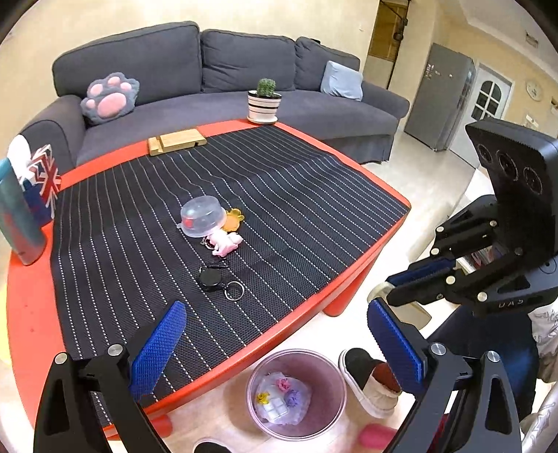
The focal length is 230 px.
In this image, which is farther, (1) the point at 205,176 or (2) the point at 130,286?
(1) the point at 205,176

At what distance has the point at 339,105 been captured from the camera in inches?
45.47

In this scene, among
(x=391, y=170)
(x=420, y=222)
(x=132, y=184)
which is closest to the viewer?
(x=132, y=184)

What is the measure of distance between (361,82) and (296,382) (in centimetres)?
211.0

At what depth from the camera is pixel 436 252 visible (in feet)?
0.461

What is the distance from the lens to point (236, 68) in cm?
101.7

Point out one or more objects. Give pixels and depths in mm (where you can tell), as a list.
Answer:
- teal tumbler [10,212]
- black key reel [212,277]: 220 mm
- strip [410,312]: 151 mm
- pink charm [226,244]: 249 mm
- translucent purple bin [329,406]: 382 mm
- clear plastic lid [202,220]

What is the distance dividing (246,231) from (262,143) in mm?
285

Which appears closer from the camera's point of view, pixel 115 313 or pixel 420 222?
pixel 115 313

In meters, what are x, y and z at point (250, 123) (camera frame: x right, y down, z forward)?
(-0.079, -0.293, 0.593)

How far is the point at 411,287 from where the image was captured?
13.3 cm

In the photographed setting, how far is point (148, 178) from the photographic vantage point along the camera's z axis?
344 millimetres

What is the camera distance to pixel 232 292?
0.221 m

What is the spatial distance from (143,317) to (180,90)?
1186mm

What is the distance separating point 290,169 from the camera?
41.3 cm

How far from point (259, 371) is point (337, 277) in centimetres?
33.5

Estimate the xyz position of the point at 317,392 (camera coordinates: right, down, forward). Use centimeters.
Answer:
(10.3, 42.8, 46.3)

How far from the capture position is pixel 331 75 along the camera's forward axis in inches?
51.08
